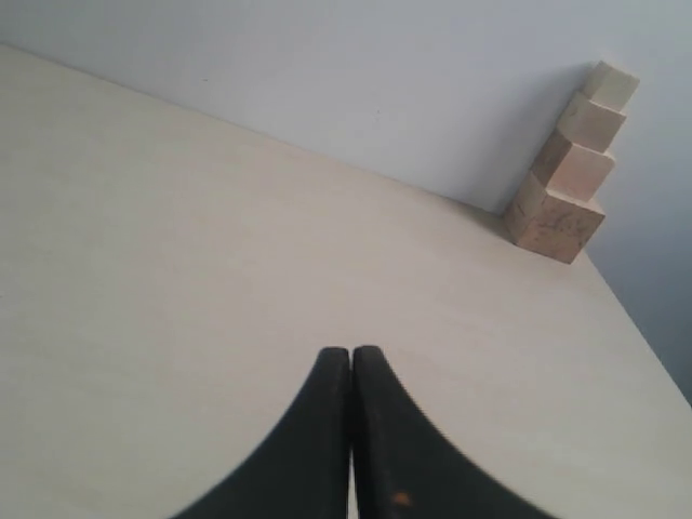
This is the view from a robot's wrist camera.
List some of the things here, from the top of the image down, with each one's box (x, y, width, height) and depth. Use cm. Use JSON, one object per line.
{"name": "wooden block", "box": [582, 62, 57, 49], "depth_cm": 60.0}
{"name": "wooden block", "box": [557, 92, 69, 60], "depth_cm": 61.5}
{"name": "wooden block", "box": [531, 130, 83, 71], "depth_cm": 63.6}
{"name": "wooden block", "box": [504, 173, 100, 91], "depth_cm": 64.9}

